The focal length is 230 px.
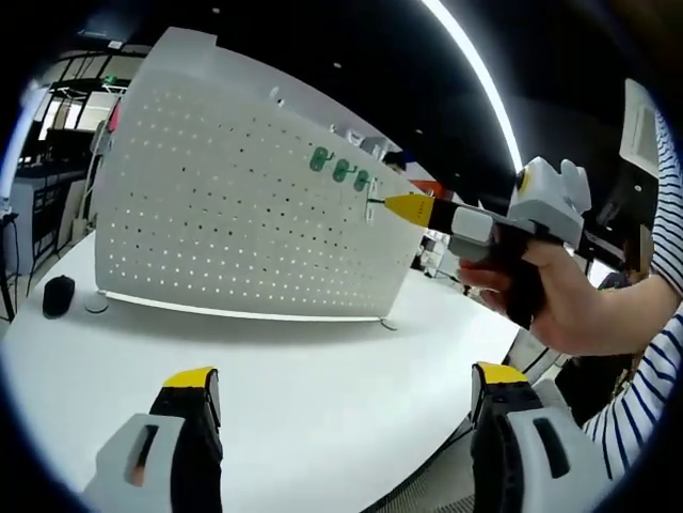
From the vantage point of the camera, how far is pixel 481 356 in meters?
0.607

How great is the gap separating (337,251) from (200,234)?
266mm

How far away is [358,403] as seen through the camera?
29.0cm

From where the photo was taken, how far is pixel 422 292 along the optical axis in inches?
49.08

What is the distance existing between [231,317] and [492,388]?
1.333 ft

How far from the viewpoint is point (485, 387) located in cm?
7.6

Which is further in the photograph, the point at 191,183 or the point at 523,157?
the point at 523,157

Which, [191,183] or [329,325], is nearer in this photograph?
[191,183]

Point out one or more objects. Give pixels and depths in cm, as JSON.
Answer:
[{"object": "pegboard", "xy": [213, 214], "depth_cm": 30.0}]

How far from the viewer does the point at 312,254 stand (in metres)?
0.430

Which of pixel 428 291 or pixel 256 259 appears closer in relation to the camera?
pixel 256 259

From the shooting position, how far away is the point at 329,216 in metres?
0.417

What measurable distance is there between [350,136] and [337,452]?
9.712ft

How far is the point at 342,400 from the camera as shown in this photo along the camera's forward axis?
28.7 centimetres

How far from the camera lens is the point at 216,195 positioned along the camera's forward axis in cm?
29.1

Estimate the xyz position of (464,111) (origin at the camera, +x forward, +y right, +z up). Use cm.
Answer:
(212.4, 156.8, 196.1)

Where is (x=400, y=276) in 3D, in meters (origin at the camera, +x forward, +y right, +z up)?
(0.612, 0.158, -0.035)

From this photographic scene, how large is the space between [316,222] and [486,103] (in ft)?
9.509
